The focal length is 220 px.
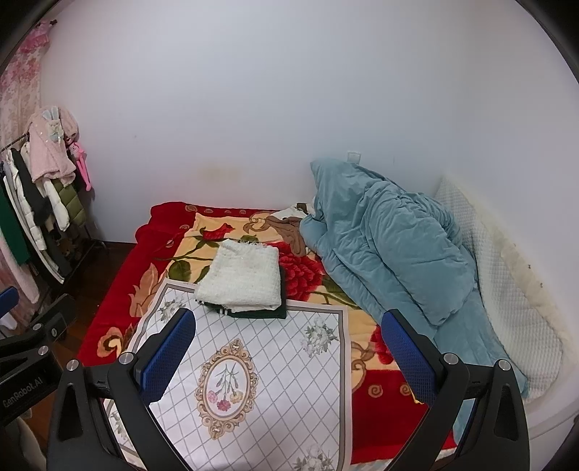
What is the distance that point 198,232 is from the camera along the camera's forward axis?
120.3 cm

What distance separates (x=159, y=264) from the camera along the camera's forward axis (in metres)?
0.982

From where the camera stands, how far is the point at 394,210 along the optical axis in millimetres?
848

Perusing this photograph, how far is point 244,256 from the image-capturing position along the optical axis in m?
0.796

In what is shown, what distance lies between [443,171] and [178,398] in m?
1.873

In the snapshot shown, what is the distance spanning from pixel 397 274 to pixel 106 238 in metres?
2.242

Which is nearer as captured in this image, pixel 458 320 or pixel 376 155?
pixel 458 320

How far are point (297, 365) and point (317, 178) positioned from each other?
35.39 inches

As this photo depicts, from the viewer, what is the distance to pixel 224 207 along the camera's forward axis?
1426mm

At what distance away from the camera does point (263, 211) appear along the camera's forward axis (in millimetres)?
1420

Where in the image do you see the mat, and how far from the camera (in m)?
(253, 380), 0.626 m

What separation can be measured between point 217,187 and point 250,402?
1197 mm

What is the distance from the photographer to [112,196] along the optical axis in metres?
1.303

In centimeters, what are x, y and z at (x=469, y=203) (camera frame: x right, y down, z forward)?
(104.7, -22.9, 95.9)

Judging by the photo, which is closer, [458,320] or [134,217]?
[458,320]

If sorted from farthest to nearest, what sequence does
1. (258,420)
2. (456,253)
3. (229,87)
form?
(229,87)
(456,253)
(258,420)

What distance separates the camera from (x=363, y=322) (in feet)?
2.754

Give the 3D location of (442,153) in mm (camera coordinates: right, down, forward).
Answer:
(1028, -594, 1136)
